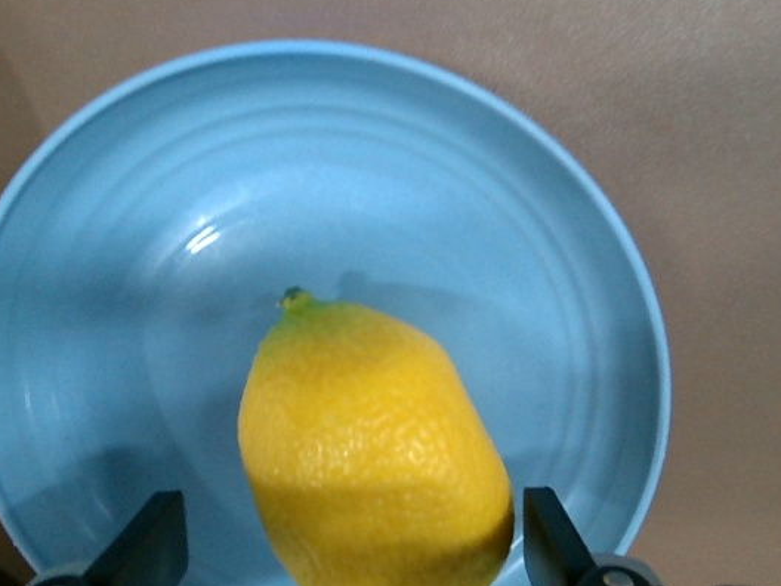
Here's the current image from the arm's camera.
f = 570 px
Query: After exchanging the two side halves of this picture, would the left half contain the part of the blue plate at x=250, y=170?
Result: No
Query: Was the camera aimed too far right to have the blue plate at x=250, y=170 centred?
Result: Yes
